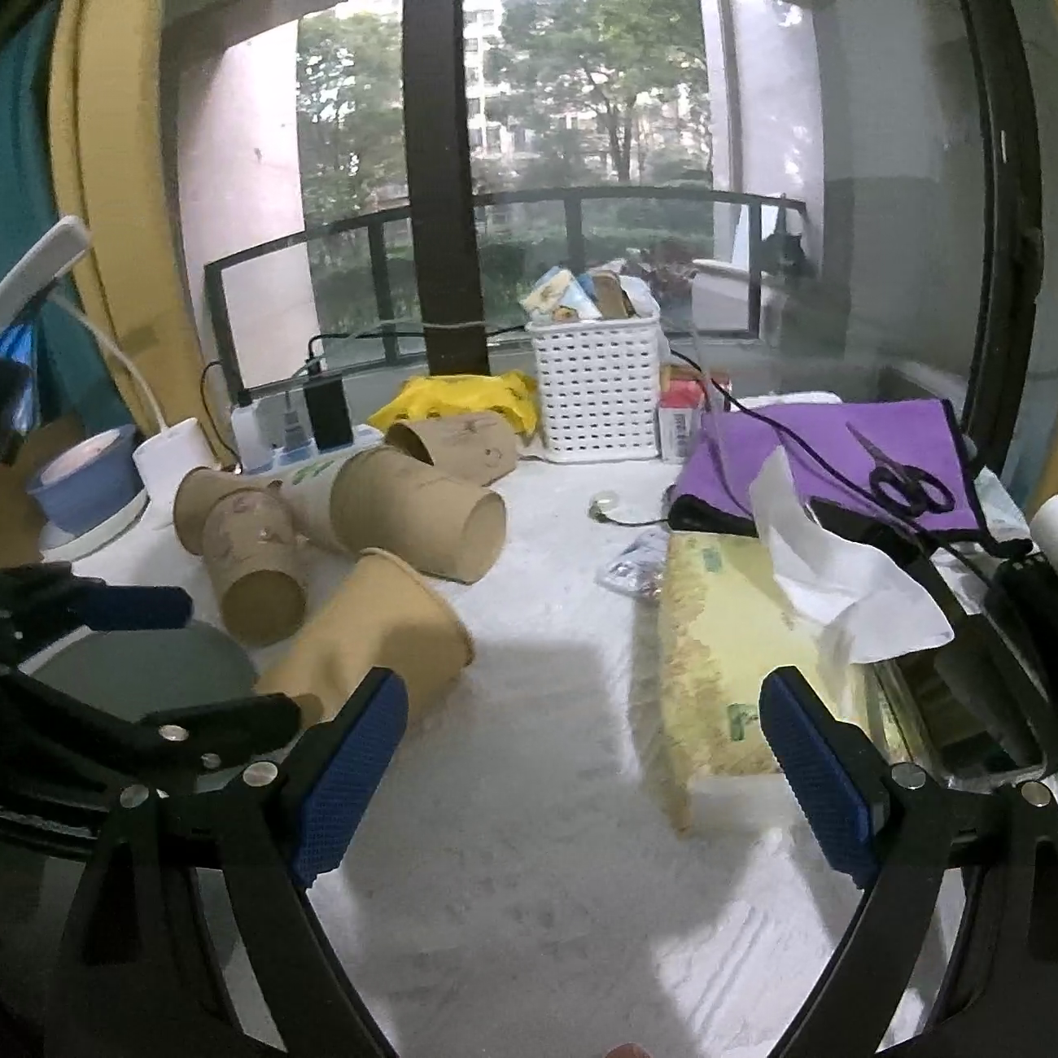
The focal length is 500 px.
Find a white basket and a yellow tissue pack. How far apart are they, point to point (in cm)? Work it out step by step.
White basket: at (596, 369), depth ≈ 36.4 cm
Yellow tissue pack: at (442, 395), depth ≈ 40.3 cm
Offset across the image ≈ 12.9 cm
Depth offset = 40.3 − 36.4 = 3.9 cm
Straight-line distance = √(offset across the image² + depth offset²) = √(12.9² + 3.9²) = 13.5 cm
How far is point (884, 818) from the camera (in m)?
0.059
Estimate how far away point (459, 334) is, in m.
0.484
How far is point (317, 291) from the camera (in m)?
0.478
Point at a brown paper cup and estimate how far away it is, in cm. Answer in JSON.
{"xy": [252, 556], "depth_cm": 22.9}
